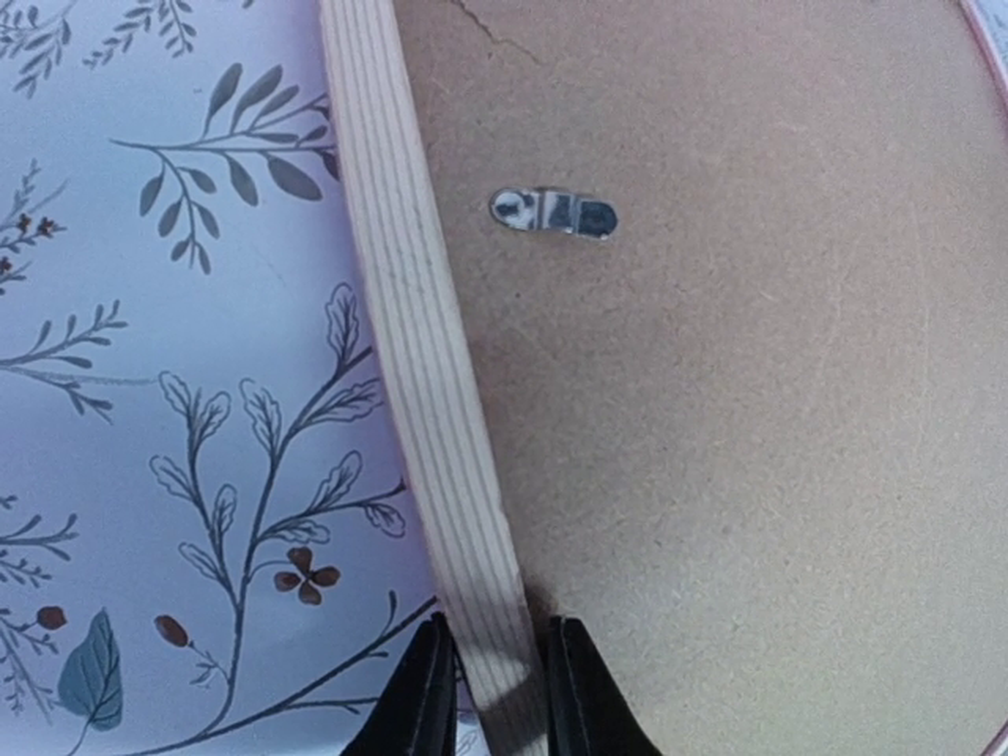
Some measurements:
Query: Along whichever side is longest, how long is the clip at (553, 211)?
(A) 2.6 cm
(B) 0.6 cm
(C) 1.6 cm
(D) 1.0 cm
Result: A
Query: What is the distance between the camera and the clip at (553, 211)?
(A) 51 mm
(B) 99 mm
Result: B
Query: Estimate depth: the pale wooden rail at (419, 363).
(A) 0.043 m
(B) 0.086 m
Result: B
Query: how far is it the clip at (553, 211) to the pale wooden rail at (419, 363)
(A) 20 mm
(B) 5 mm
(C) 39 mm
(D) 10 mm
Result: C
